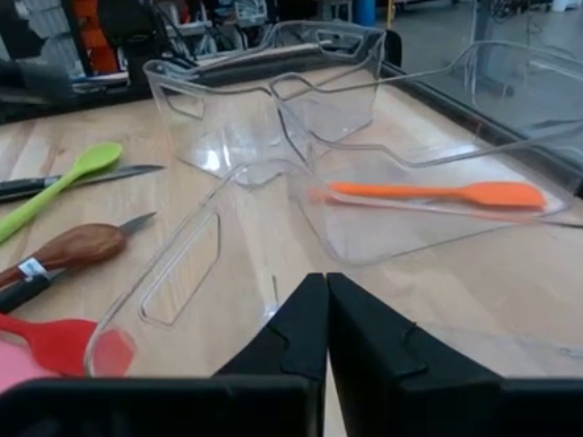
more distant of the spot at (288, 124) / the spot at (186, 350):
spot at (288, 124)
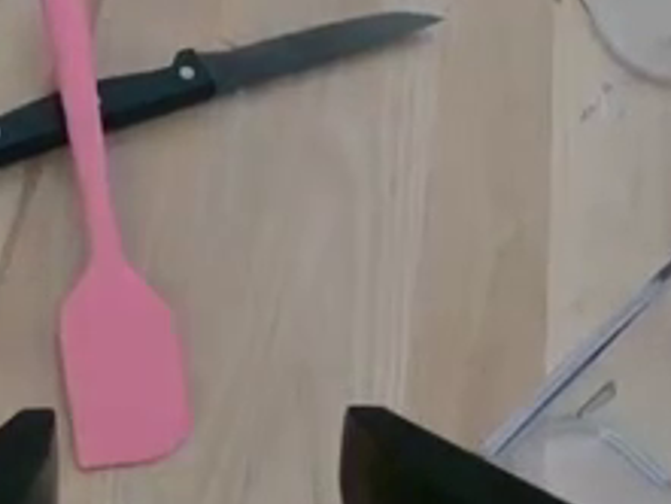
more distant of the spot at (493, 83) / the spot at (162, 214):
spot at (493, 83)
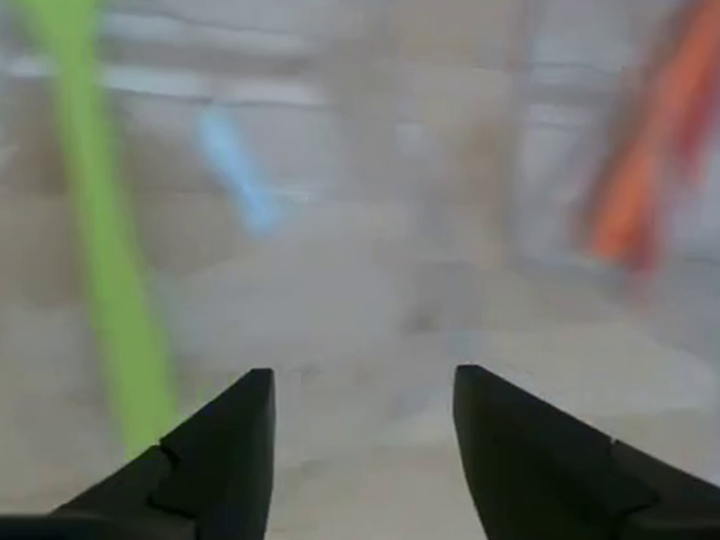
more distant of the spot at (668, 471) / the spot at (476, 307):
spot at (476, 307)
